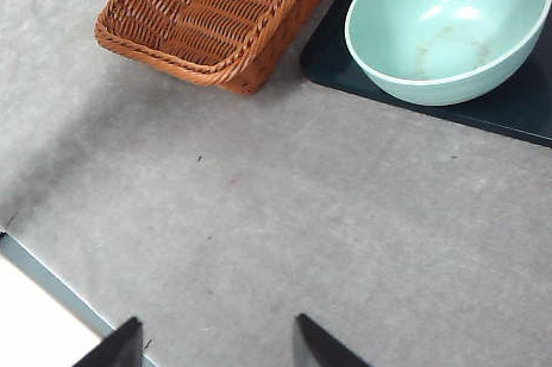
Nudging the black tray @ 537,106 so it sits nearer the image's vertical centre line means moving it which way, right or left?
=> Left
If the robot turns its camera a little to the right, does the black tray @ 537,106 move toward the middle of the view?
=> Yes
